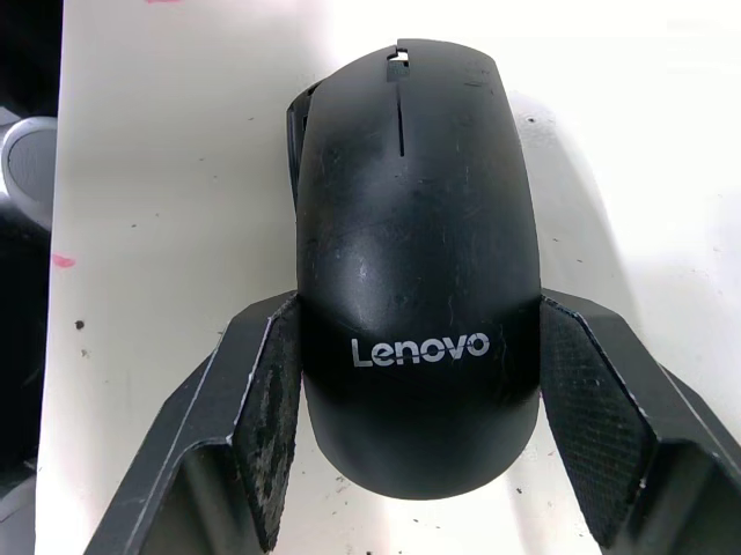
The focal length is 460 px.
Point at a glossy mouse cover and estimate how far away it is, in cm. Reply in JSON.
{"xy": [420, 272], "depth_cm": 8.4}
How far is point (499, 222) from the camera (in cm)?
9.1
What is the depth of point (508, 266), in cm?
8.8
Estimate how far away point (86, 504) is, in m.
0.139
